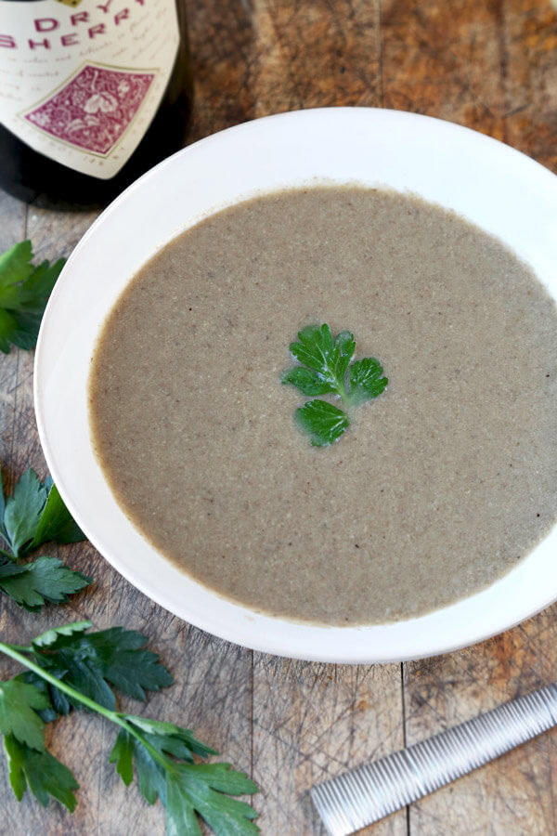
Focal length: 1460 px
[request] Give your best guess for how wide the flat-leaf parsley sprig seen at <330, 380> is. (in inches)
[reply] Roughly 1.5 inches
[request] What's the range from the camera to the green parsley leaf seen at <102, 666> (inches)?
[reply] Roughly 21.0 inches
[request] Tell me the actual length of the green parsley leaf seen at <102, 666>. (in inches)
[reply] Roughly 2.0 inches
[request] how far is the flat-leaf parsley sprig seen at <330, 380> from the green parsley leaf seen at <102, 666> in real life
(in inches)
[reply] Roughly 5.3 inches
